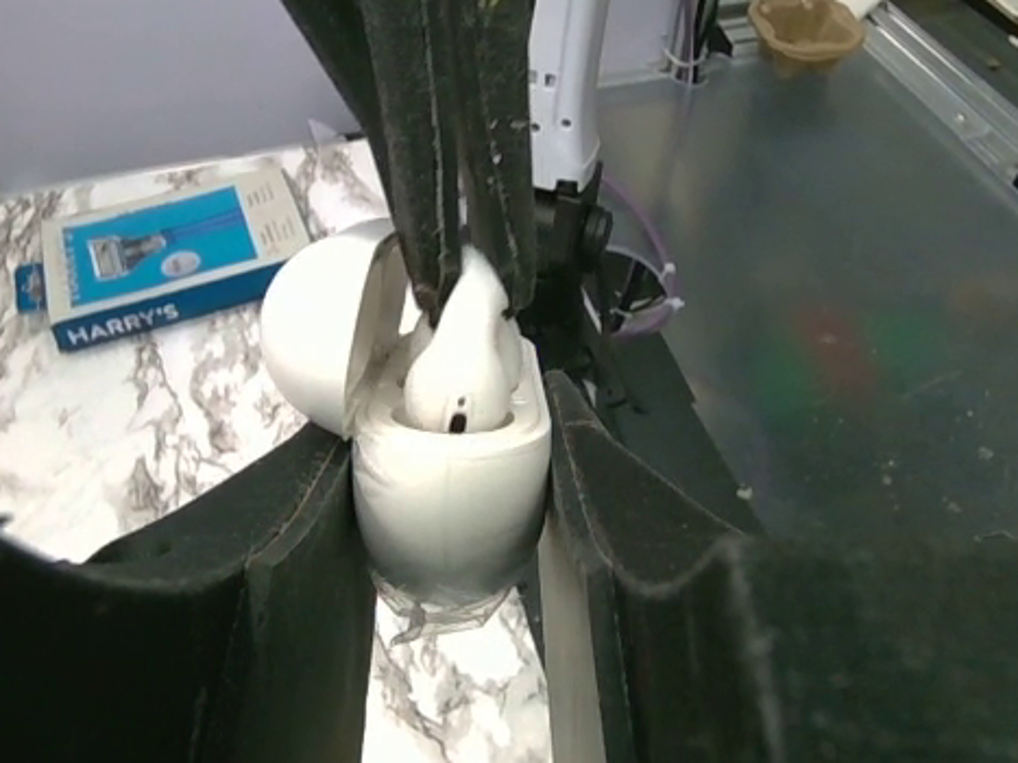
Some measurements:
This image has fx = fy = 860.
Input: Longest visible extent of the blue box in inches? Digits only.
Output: 7.5
